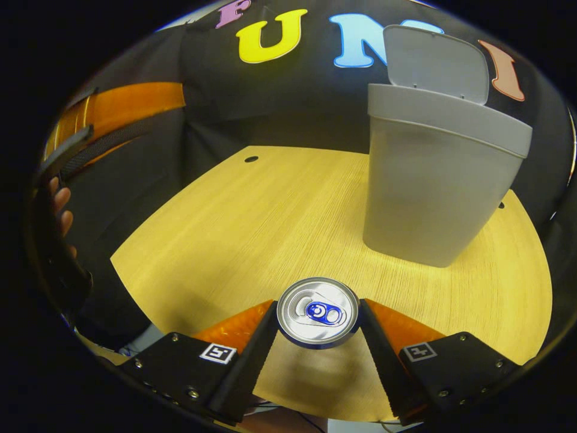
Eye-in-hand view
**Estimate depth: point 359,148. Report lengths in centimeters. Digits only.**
55.4

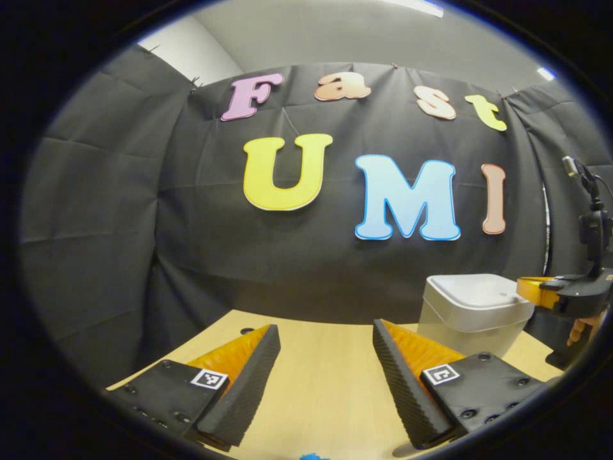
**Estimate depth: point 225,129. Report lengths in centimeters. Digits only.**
83.2

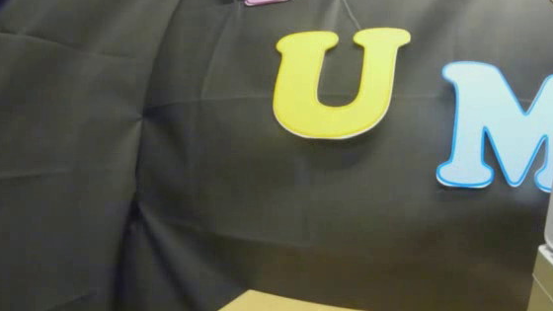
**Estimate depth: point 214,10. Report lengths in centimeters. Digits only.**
106.6

